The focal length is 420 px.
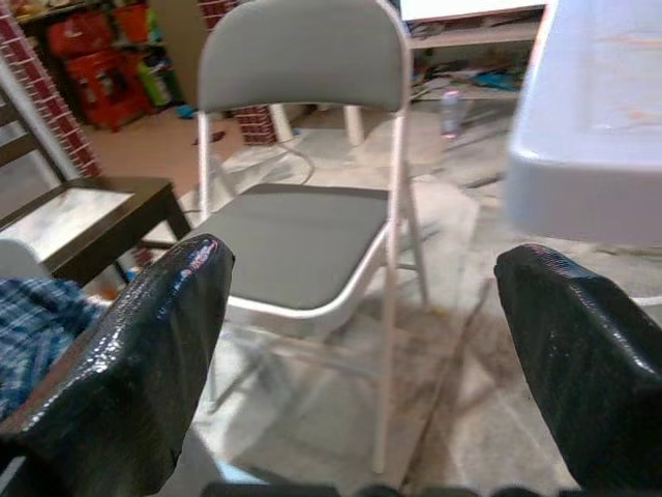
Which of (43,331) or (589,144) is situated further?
(43,331)

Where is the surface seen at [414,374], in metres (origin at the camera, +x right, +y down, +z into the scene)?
(0.193, 0.300, 0.964)

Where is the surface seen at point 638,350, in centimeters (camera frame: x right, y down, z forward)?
(4.5, 1.5, 6.0)

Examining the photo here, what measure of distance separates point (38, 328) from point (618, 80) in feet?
1.523

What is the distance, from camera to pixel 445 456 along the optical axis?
2.693ft

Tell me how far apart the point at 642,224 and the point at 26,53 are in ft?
4.605

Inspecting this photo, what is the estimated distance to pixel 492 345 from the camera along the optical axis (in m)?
0.980

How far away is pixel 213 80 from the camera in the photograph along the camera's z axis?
829mm

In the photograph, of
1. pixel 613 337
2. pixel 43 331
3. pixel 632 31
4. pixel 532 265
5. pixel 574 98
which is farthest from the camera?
pixel 43 331

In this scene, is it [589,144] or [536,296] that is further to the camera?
[589,144]

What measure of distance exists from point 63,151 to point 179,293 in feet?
4.486

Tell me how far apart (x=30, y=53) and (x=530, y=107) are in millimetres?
1331

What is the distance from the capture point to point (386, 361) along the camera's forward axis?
76.1 centimetres

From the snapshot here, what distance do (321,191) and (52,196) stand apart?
2.329 ft

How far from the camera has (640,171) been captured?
0.190 metres

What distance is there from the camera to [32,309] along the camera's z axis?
371 mm

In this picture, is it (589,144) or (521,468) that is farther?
(521,468)

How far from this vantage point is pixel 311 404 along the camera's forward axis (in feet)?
3.130

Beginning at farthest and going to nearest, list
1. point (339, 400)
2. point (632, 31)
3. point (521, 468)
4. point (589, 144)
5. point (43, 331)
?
1. point (339, 400)
2. point (521, 468)
3. point (43, 331)
4. point (632, 31)
5. point (589, 144)

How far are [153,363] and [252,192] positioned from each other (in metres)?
0.890

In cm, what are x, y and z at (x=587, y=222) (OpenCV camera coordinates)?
(13.2, -1.2, 21.4)

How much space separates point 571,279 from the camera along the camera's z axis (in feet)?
0.248

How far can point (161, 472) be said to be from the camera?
0.070 metres
